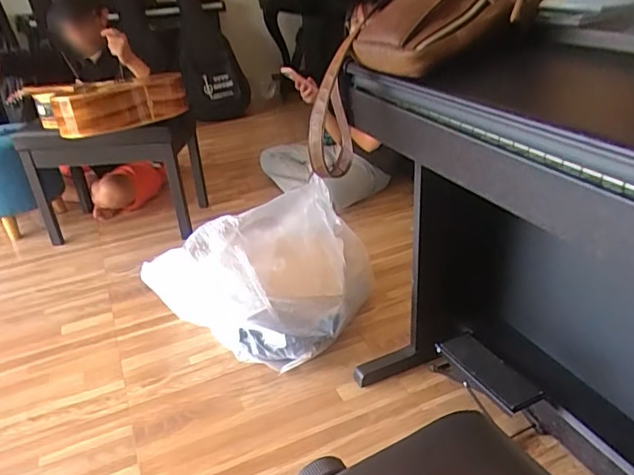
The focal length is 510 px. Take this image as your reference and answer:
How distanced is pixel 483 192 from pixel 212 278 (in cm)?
92.4

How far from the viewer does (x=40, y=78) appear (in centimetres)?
245.5

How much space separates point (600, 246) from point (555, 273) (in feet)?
1.963

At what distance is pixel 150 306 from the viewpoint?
164.3 centimetres

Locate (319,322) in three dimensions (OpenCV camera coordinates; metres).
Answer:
(0.007, 0.224, 1.348)

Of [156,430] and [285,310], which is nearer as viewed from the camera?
[156,430]

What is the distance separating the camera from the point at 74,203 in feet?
8.017

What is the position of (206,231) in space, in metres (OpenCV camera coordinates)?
(-0.300, -0.016, 1.397)

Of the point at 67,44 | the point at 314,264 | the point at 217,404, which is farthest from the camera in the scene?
the point at 67,44

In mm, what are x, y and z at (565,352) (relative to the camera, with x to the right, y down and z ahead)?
(542, 251, 1122)

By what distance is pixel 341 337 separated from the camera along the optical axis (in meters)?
1.438

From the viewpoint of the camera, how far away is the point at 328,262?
1.439 m

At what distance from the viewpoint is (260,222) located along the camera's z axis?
1.612m

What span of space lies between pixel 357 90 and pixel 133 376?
94.7cm

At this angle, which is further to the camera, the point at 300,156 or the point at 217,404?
the point at 300,156

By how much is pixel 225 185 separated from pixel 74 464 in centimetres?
173.9

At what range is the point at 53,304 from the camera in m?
1.708

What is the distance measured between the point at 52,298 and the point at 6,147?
2.102 ft

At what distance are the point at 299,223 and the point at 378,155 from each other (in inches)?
34.60

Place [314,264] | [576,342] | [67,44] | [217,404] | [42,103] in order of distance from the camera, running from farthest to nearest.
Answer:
[67,44] > [42,103] > [314,264] > [217,404] > [576,342]

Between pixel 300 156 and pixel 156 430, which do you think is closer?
pixel 156 430

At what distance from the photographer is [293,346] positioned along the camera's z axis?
126.6cm

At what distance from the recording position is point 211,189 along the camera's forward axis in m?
2.566
